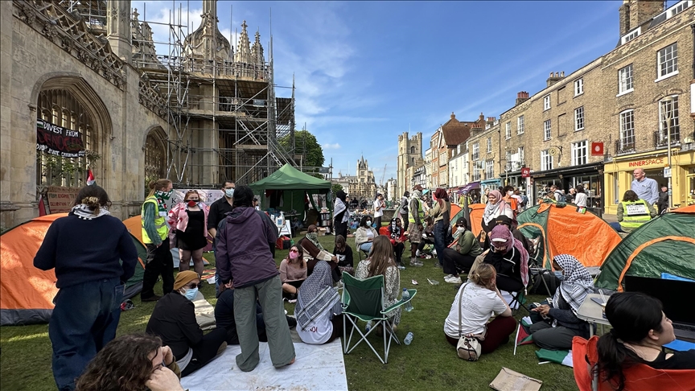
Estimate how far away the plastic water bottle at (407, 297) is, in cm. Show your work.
Edge pixels: (404, 288), (409, 311)
Real size: about 33.0 cm
Size in pixels = sqrt((409 - 404)^2 + (311 - 288)^2) = 24 px
Focal length: about 340 px
Depth = focal length * real size / size in pixels = 340 * 33.0 / 24 = 467.5 cm
